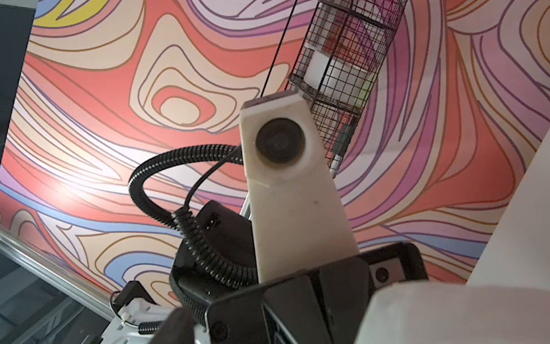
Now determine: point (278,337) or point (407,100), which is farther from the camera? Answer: point (407,100)
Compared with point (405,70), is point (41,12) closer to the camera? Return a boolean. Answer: false
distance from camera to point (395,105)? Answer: 25.5in
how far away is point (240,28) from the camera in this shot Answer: 26.5in
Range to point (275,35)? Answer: 26.1in
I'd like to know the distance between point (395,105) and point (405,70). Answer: 2.3in
